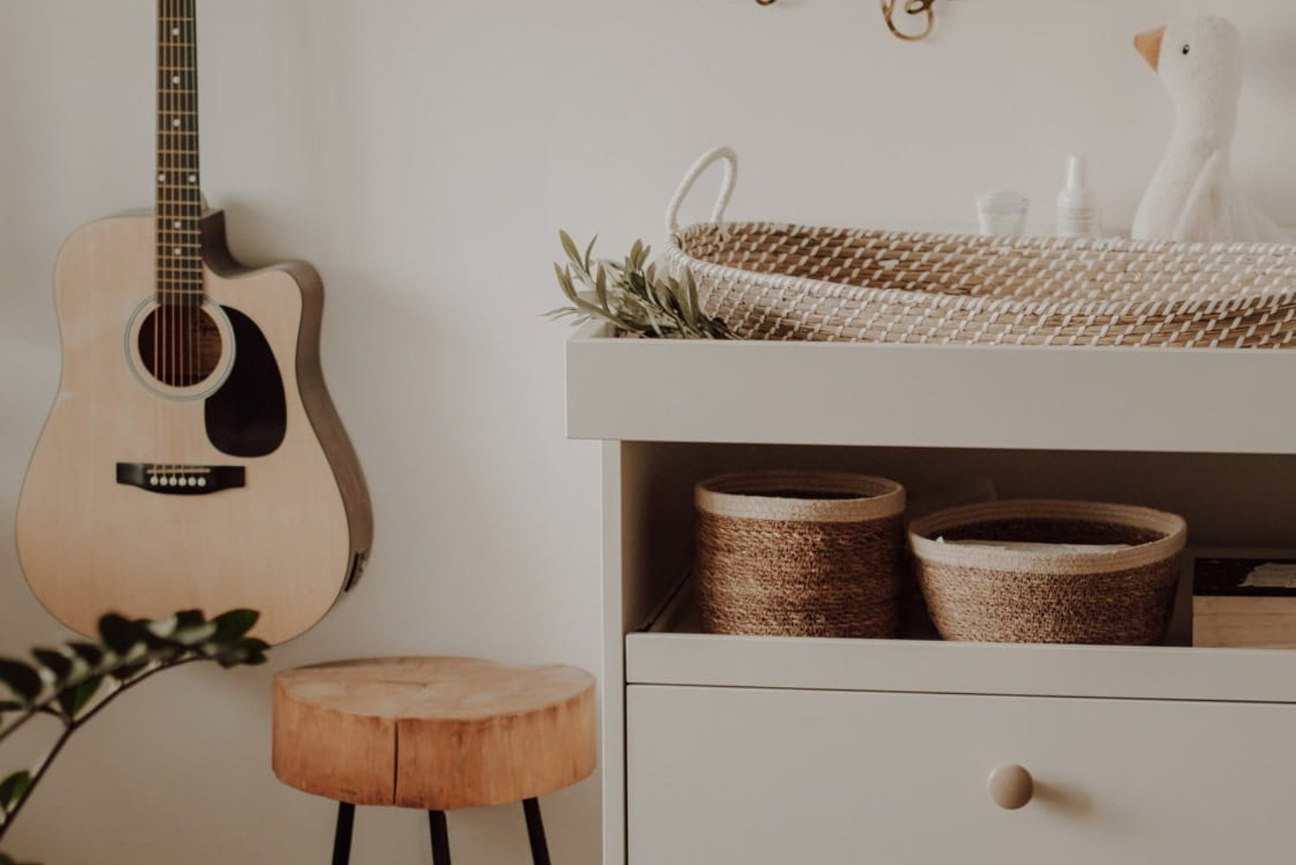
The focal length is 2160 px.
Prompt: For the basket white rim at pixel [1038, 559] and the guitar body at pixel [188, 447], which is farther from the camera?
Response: the guitar body

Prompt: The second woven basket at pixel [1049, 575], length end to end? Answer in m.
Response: approximately 0.25 metres

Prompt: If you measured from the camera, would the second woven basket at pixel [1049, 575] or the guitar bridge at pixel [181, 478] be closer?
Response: the second woven basket

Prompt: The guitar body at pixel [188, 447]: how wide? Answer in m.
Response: approximately 0.39 metres

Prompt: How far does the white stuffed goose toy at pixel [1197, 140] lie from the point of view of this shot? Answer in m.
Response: approximately 2.45 metres

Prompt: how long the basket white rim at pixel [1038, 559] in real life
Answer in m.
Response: approximately 0.27 metres

